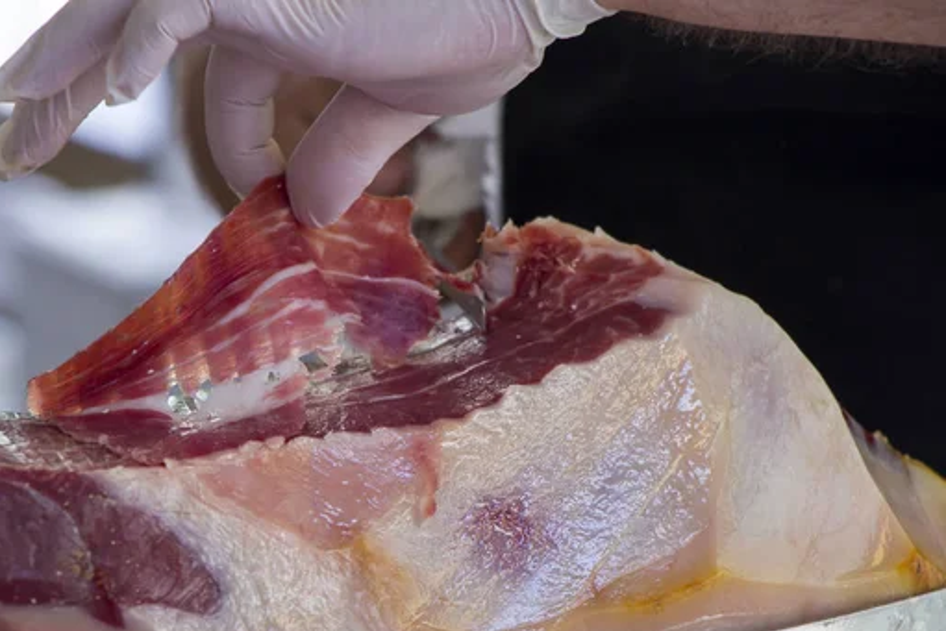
Q: What's the minimum gripper opening that fits around the thin slice of ham located at (247, 330)? A rough figure will do.
A: about 7 cm
Q: Estimate the camera's range to the thin slice of ham located at (247, 330). A rough figure will do.
A: about 55 cm
